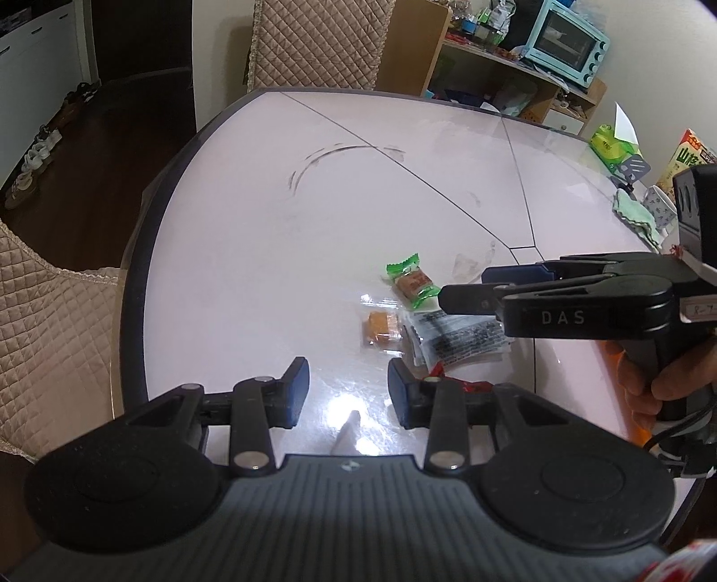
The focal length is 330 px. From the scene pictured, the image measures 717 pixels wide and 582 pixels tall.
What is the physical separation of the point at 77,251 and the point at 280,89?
1.180 m

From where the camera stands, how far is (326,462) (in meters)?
0.060

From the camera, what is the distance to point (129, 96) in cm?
176.3

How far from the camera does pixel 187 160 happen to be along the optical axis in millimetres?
316

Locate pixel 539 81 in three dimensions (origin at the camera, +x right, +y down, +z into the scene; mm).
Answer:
(772, -822, 1015)

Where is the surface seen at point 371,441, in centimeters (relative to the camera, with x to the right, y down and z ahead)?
(1.4, 10.0, 19.5)

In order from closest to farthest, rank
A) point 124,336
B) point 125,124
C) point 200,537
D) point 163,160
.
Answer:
point 200,537 < point 124,336 < point 163,160 < point 125,124

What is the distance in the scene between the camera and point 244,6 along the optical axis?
0.837 meters

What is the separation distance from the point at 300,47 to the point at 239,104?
2.192 ft

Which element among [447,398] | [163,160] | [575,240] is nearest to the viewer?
[447,398]

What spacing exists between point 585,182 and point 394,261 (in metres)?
0.496

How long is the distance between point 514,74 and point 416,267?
1.410 metres

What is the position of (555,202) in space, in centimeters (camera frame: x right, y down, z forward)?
(30.4, -12.0, 41.6)

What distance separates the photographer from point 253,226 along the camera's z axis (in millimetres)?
278

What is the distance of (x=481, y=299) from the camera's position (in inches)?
7.31

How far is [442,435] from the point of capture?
0.225 ft

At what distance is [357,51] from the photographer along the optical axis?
90.2 centimetres

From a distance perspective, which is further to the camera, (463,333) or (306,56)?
(306,56)

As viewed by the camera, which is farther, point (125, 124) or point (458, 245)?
point (125, 124)

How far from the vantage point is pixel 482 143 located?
466 mm

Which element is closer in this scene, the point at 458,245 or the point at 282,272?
the point at 282,272

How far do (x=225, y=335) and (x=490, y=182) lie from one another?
1.204ft

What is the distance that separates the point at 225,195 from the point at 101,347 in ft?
1.411
